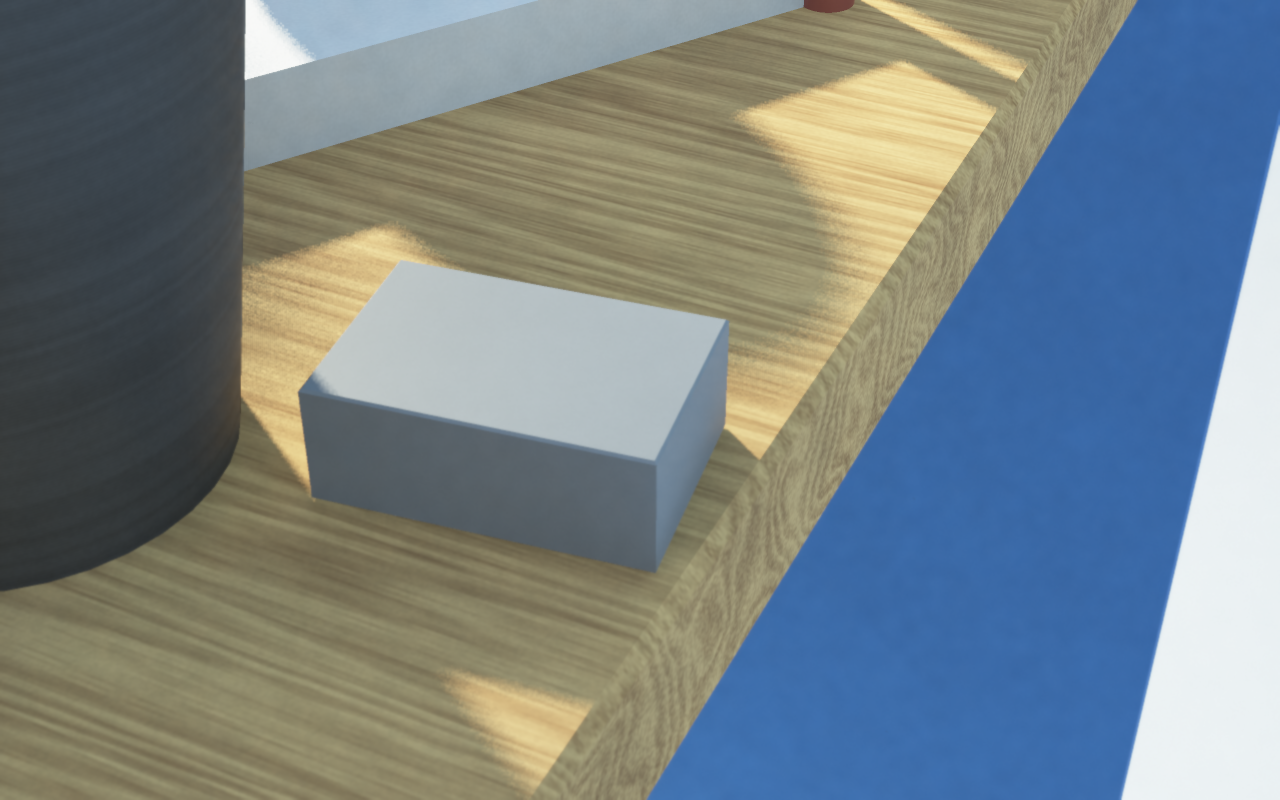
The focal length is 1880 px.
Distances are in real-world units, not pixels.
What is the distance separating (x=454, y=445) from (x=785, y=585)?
87.3 centimetres

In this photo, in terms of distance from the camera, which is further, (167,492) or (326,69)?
(326,69)

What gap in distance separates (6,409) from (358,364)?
48 mm

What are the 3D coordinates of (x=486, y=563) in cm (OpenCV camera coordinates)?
(-2.0, 2.2, 25.0)

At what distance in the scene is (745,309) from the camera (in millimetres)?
298

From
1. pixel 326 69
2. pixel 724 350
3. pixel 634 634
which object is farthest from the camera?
pixel 326 69

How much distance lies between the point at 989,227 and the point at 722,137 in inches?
2.29

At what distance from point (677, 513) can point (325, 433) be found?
0.159 ft

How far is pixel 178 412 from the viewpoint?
245 millimetres

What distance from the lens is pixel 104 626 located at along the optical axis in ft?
0.790

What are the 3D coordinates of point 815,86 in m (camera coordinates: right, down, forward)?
(0.033, -0.060, 0.357)

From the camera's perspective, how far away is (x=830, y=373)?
0.286 metres

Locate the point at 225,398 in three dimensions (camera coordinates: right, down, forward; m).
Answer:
(-0.057, 0.000, 0.258)

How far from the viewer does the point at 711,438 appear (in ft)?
0.873

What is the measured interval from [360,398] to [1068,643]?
0.843 metres

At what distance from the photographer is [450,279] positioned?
0.270m

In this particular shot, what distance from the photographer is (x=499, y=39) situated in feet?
1.140

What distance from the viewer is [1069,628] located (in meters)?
1.028

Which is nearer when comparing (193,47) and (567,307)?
(193,47)

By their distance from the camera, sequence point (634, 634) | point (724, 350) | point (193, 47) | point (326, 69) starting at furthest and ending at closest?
1. point (326, 69)
2. point (724, 350)
3. point (634, 634)
4. point (193, 47)

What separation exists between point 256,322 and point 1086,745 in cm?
86.3

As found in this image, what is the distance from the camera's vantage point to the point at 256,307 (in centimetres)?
29.8
